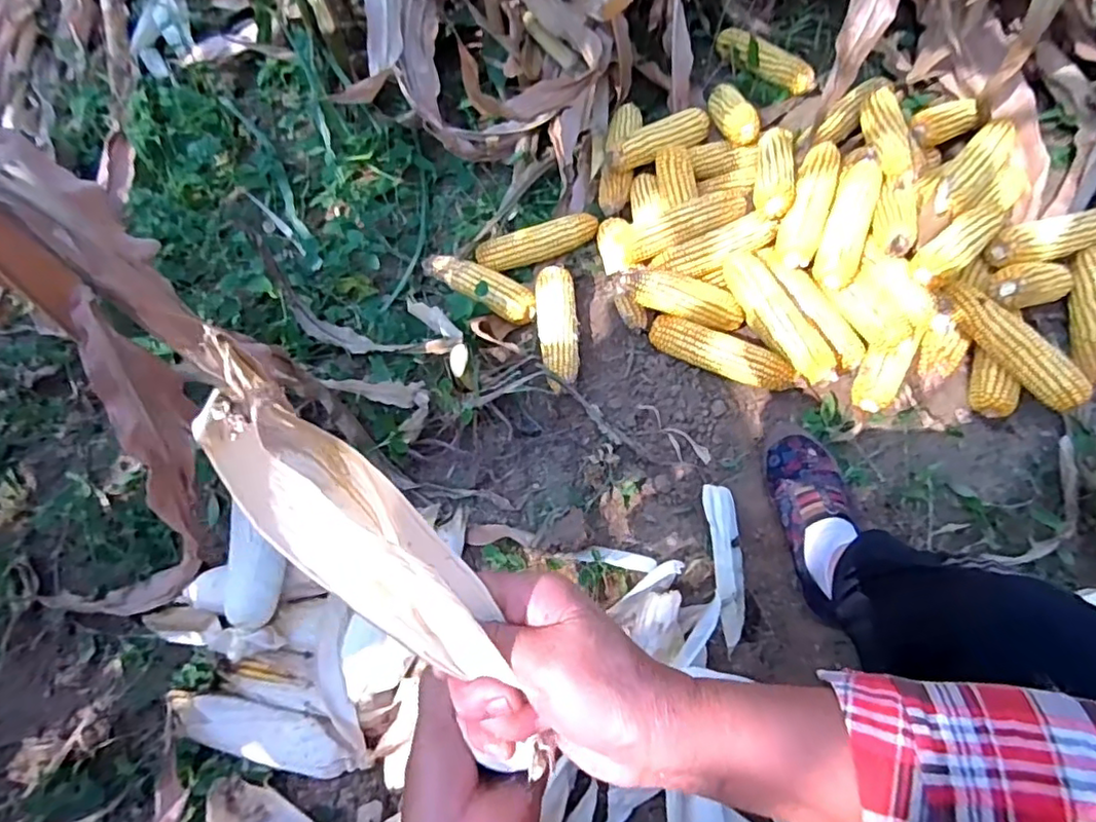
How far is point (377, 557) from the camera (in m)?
0.23
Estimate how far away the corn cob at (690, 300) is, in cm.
83.8
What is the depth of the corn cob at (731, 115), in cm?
94.4
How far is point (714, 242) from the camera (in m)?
0.83
